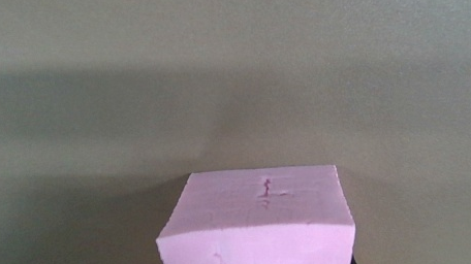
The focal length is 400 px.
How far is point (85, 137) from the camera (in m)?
0.173
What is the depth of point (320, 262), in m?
0.124
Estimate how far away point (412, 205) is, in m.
0.183
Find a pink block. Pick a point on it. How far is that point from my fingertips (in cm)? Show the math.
Where the fingertips would meet: pixel (264, 258), depth ≈ 16.4 cm
Pink block: pixel (254, 242), depth ≈ 12.1 cm
Forward = object depth - fingertip depth = 12.1 - 16.4 = -4.3 cm
Right of the fingertips ≈ 0.0 cm
Down from the fingertips ≈ -2.0 cm
Total distance = √(forward² + right² + down²) = √((-4.3)² + 0.0² + (-2.0)²) = 4.7 cm
